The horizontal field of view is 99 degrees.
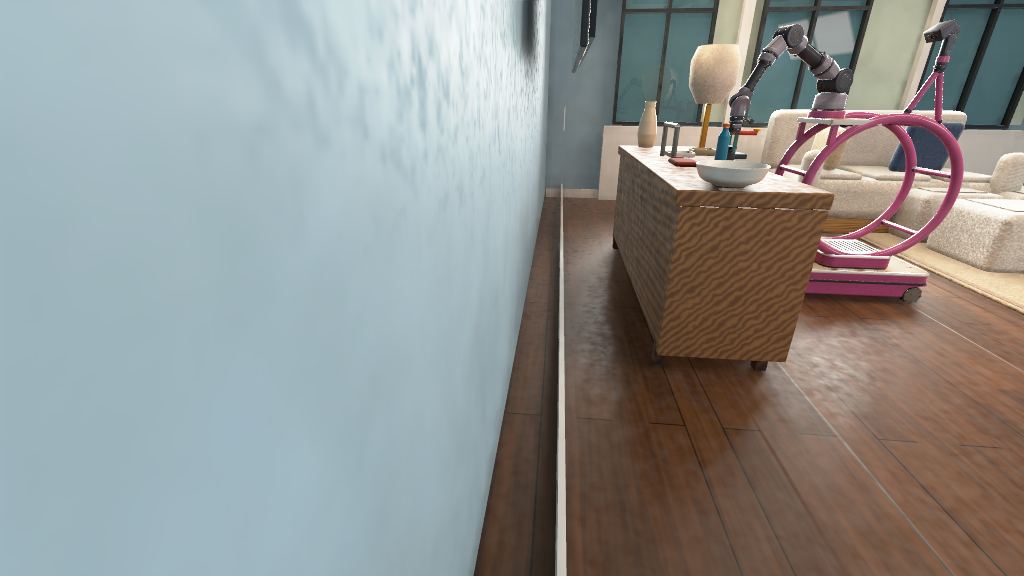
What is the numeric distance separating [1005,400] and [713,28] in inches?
164.88

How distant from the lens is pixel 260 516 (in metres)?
0.26

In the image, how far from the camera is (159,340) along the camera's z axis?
0.19 m

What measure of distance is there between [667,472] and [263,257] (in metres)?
1.44

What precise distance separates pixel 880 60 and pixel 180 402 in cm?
640.4

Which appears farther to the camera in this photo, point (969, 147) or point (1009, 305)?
point (969, 147)

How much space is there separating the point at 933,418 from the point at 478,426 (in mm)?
1751

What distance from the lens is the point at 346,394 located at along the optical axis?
0.36 meters

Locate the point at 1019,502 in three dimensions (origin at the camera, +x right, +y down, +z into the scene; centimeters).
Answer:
(148.7, 62.9, 130.2)

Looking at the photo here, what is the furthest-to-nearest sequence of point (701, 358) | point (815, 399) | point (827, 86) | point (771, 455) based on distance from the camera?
point (827, 86) → point (701, 358) → point (815, 399) → point (771, 455)

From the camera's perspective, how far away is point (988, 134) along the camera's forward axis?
4.67 meters

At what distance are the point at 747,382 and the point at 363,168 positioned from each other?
191.4 cm

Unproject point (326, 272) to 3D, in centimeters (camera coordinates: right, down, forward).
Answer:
(-13.5, -1.1, 32.3)

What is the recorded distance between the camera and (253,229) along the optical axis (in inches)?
9.56

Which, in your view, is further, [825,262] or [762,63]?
[825,262]

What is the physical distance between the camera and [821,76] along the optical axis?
2429mm

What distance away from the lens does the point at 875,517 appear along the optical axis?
125.2 cm

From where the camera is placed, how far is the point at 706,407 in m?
1.70

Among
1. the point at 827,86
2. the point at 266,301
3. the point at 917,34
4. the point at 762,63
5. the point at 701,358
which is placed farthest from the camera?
the point at 917,34

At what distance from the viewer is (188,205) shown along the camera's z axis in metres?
0.20

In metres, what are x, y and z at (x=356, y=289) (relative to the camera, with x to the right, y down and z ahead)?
(-0.131, 0.001, 0.373)

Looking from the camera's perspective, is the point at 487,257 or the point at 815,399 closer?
the point at 487,257

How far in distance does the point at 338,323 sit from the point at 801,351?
7.593ft
